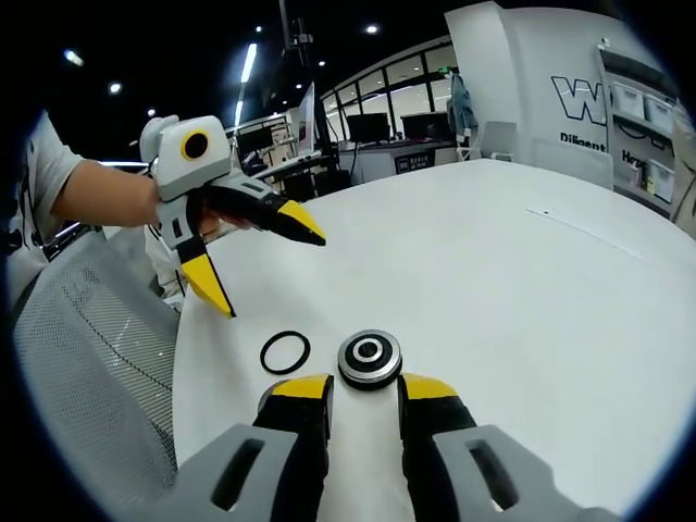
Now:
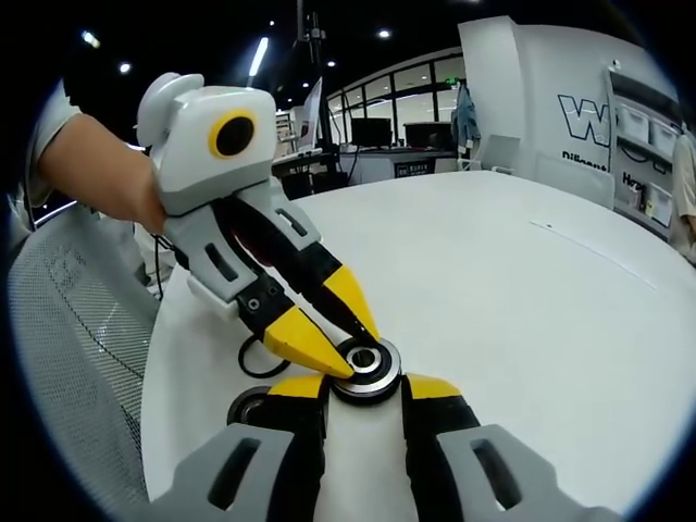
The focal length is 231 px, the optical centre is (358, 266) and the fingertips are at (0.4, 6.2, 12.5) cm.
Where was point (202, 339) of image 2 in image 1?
[226, 343]
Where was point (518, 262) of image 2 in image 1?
[514, 252]
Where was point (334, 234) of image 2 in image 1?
[337, 235]
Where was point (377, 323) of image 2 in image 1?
[379, 317]
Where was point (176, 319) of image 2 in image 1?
[199, 325]
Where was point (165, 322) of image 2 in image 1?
[189, 329]
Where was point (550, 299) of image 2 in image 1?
[545, 287]
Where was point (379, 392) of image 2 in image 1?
[382, 378]
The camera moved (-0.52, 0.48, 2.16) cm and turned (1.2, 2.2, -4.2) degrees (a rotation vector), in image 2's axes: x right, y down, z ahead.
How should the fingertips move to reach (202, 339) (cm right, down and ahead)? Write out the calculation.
Match in image 1: (226, 343)
Lens distortion: too large to triangulate
Estimated depth ≈ 16.2 cm
Right of the camera ≈ -13.7 cm
Down from the camera ≈ 6.4 cm
From the fingertips = (right, down, depth) - fingertips = (-13.7, 6.4, 16.2) - (0.4, 6.2, 12.5) = (-14.1, 0.2, 3.7) cm
Between the fingers? no
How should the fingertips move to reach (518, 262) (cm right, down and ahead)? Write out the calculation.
Match in image 1: (514, 252)
Lens distortion: too large to triangulate
Estimated depth ≈ 22.0 cm
Right of the camera ≈ 18.5 cm
Down from the camera ≈ -0.5 cm
From the fingertips = (right, down, depth) - fingertips = (18.5, -0.5, 22.0) - (0.4, 6.2, 12.5) = (18.1, -6.7, 9.5) cm
Between the fingers? no
